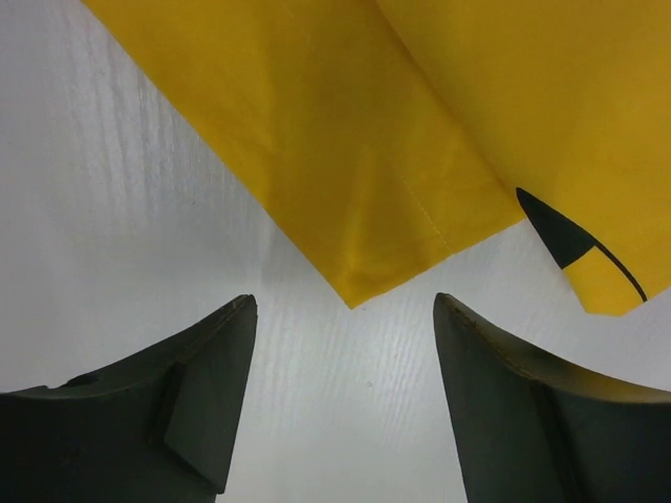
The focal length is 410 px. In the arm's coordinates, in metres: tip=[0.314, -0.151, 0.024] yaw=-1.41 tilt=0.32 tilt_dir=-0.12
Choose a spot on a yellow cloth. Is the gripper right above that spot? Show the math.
Yellow cloth: pixel (385, 125)
Going straight down, the gripper lands at: (341, 288)
Error right in the picture ≈ 0.014 m
Error up in the picture ≈ 0.063 m
Picture right, in the arm's axes = (cos(yaw), sin(yaw)) = (cos(-1.41), sin(-1.41)) = (0.160, -0.987)
Picture up, in the arm's axes = (-sin(yaw), cos(yaw)) = (0.987, 0.160)
Move = error right × picture right + error up × picture up = 0.014 × (0.160, -0.987) + 0.063 × (0.987, 0.160) = (0.064, -0.004) m
Goal = tip + move = (0.314, -0.151) + (0.064, -0.004) = (0.378, -0.155) m
Length of the move = √(0.064² + (-0.004)²) = 0.064 m
Lined up (within 0.02 m)? 0.064 ≥ 0.02, so no
